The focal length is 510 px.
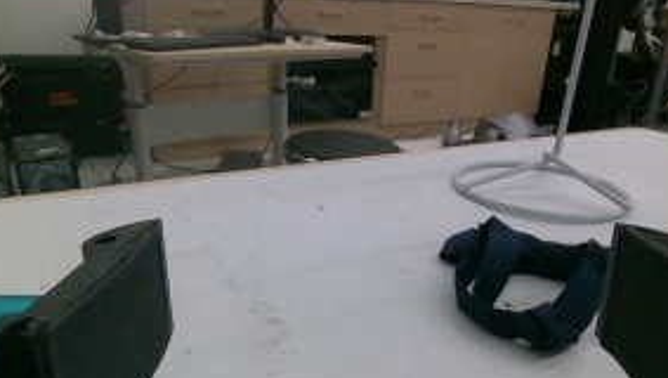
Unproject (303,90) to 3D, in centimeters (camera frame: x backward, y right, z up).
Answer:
(-281.2, -16.6, 52.5)

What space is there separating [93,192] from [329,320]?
23.6 cm

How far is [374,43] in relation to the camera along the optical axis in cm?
292.3

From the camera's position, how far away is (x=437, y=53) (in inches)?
123.01

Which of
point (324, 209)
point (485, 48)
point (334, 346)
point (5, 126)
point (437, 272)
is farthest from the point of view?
point (485, 48)

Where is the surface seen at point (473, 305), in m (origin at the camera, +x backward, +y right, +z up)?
(-0.233, 0.064, -0.054)

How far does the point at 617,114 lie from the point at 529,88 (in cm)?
57.4

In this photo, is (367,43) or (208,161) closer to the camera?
(208,161)

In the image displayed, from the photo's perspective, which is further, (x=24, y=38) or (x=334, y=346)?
(x=24, y=38)

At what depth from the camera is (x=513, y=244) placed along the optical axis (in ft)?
0.84

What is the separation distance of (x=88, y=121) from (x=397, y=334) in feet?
8.84

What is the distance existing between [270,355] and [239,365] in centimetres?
1.3

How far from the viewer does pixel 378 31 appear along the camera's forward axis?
114.30 inches

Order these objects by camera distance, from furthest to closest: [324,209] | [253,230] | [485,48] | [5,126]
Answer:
[485,48]
[5,126]
[324,209]
[253,230]

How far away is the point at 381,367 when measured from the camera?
20.6cm

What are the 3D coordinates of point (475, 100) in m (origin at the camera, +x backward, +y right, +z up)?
(-3.371, 0.919, 0.570)

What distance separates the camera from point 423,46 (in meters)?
3.06

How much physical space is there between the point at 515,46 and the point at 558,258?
341.4cm

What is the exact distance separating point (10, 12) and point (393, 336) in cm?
305.4

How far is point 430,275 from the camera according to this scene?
0.28 metres

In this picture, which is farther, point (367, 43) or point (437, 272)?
point (367, 43)

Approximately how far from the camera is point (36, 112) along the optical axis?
2474 mm

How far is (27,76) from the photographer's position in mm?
2413
